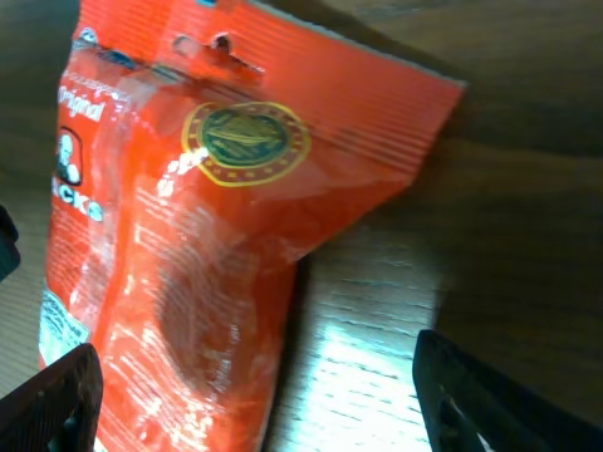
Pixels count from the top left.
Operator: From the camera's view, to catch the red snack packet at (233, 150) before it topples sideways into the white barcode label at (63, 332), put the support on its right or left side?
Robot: Left
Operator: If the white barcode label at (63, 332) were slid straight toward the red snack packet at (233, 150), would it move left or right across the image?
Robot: Right
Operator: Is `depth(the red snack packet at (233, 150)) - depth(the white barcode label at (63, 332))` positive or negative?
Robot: Negative
